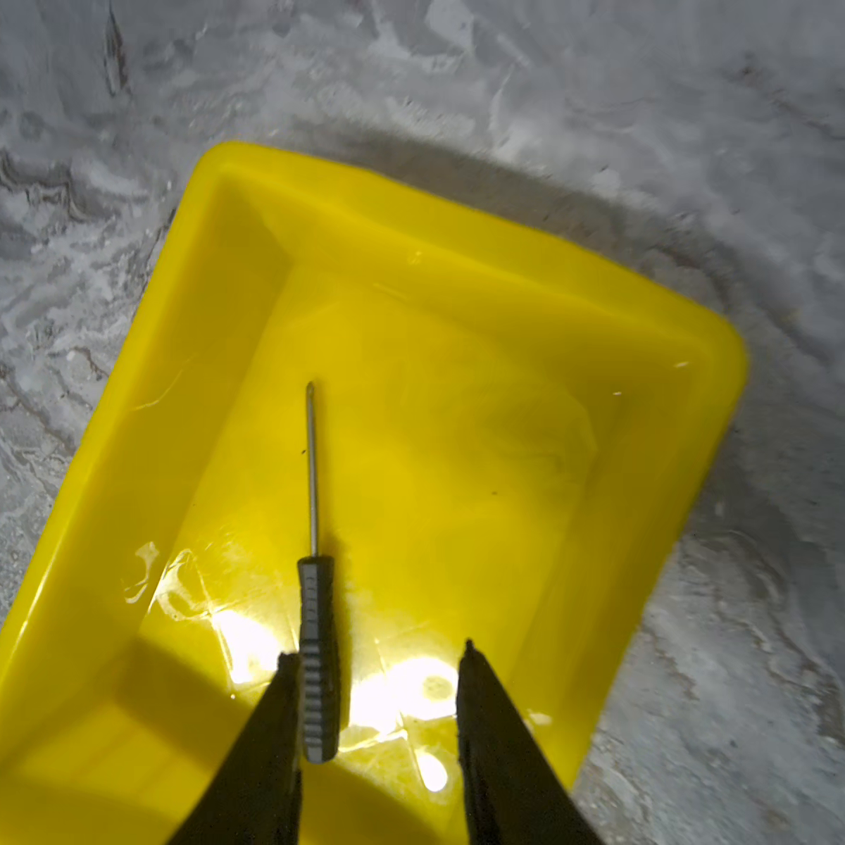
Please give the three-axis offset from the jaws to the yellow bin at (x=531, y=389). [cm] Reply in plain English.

6.1 centimeters right, 0.4 centimeters up and 13.2 centimeters forward from the fingertips.

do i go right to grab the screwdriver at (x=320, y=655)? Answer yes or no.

No.

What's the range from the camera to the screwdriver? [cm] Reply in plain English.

19.5 centimeters from the camera.

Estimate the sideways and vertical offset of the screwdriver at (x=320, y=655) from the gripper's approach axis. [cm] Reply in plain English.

To center the screwdriver at (x=320, y=655) on the tool axis, the gripper moves 3.0 centimeters left and 8.1 centimeters down.

